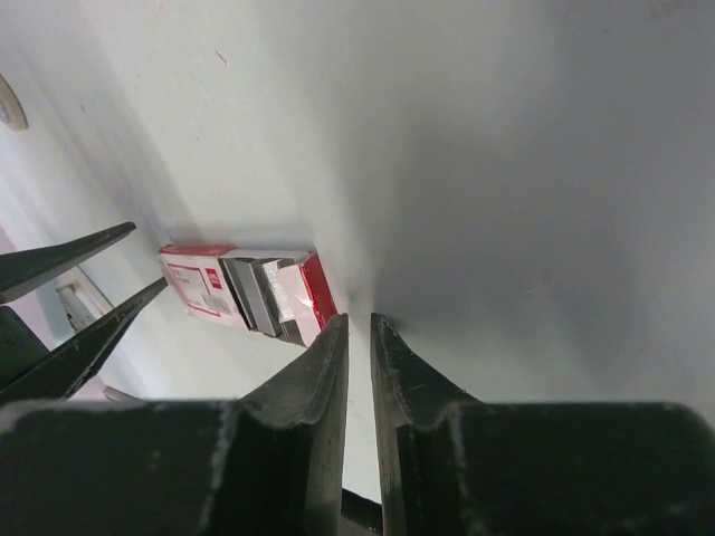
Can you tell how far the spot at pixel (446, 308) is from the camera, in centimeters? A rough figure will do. 13 cm.
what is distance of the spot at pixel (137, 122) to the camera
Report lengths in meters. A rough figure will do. 0.21 m.
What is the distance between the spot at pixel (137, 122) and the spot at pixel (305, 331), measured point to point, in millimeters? 133 mm.
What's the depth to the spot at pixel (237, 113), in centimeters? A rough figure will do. 15 cm.
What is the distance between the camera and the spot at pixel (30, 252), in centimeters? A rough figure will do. 21 cm.
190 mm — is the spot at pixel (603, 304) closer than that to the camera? Yes.
